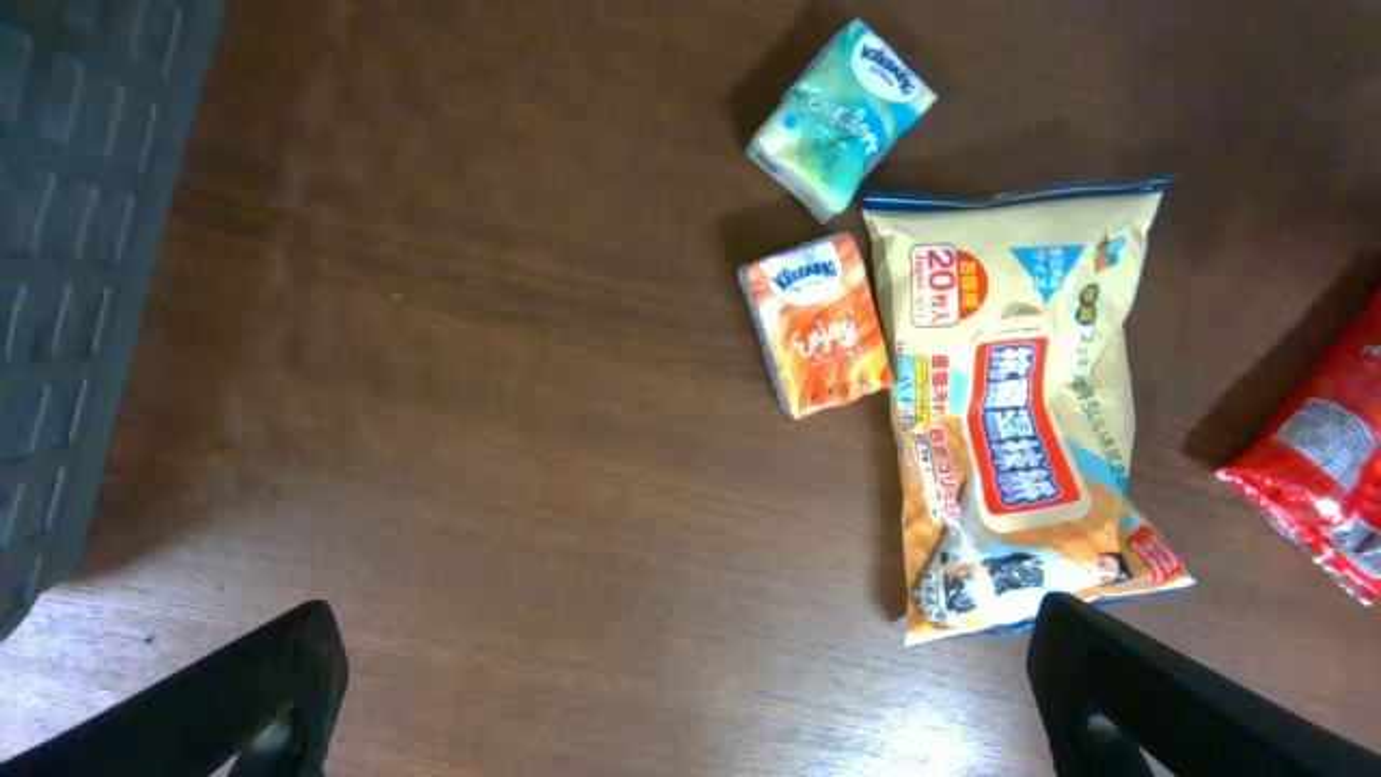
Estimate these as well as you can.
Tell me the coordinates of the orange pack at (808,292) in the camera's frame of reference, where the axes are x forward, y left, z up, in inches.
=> (12.2, -2.0, 1.7)
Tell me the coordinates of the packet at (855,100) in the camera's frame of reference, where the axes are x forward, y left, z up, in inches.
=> (12.1, -2.8, 5.0)
